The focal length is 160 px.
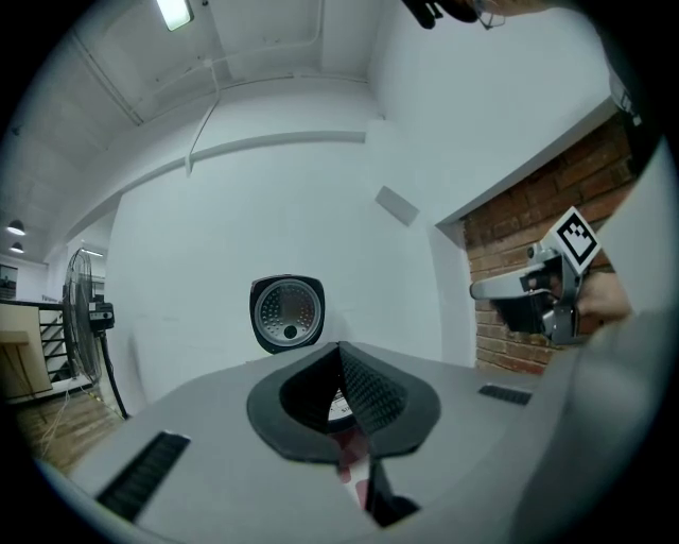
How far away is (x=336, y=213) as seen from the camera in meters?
0.821

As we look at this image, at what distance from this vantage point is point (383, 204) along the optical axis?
0.831m

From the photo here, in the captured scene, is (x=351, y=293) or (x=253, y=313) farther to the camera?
(x=351, y=293)

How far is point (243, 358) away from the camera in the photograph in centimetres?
65.8

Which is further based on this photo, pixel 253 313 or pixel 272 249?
pixel 272 249

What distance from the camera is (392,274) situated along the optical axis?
0.791 m

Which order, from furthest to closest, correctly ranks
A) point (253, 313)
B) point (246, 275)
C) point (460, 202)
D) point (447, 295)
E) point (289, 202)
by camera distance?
point (289, 202) > point (246, 275) > point (447, 295) > point (460, 202) > point (253, 313)

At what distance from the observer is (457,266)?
2.152 feet

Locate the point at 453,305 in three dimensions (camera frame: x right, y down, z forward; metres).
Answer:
(0.527, 0.170, 0.624)

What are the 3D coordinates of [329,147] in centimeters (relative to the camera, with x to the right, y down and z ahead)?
(-5.2, -78.6, 89.4)

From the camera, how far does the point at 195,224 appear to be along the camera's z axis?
2.436 feet

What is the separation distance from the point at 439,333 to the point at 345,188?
2.884 ft

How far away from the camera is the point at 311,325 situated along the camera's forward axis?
57.0cm

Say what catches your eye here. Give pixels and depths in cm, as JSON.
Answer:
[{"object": "open lid", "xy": [285, 311], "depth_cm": 52.7}]

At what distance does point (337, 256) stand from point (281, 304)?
37.1 centimetres

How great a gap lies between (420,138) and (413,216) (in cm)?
42.4

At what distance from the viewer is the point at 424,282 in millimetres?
721

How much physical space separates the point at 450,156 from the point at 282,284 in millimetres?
830
